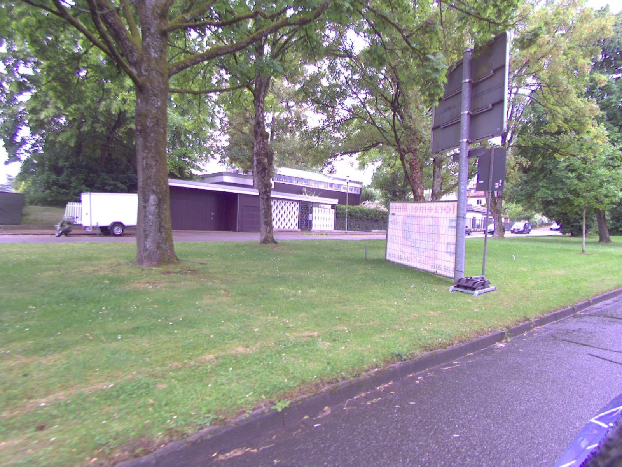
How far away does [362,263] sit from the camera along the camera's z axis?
10898 millimetres

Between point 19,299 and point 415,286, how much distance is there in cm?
674

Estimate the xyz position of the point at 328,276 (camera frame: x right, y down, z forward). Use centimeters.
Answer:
(37, 92, 853)

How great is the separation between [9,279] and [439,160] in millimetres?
14838

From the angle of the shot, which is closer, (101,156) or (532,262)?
(532,262)

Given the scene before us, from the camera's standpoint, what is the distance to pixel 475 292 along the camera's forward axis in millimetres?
7834

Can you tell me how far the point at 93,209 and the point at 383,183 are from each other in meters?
37.5

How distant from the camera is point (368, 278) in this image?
8731 millimetres

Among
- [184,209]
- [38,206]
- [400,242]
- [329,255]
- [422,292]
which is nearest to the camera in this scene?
[422,292]

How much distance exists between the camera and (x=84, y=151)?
25608 millimetres

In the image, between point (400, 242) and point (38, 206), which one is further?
point (38, 206)

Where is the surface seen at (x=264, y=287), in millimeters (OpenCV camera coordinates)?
(-843, 931, 6908)

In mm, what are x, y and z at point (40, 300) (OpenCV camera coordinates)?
(-3735, 886, 5167)

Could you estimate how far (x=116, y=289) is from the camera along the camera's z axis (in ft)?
19.4

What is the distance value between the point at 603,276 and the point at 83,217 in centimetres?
2081

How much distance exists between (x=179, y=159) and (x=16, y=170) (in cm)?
1463

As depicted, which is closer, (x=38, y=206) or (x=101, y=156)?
(x=38, y=206)

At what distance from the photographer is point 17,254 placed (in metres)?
8.81

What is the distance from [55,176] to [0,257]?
49.4 ft

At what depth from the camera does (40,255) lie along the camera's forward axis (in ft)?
28.8

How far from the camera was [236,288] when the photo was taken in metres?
6.79

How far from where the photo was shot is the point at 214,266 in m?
8.50

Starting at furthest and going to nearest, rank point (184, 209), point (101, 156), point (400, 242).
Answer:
point (184, 209), point (101, 156), point (400, 242)
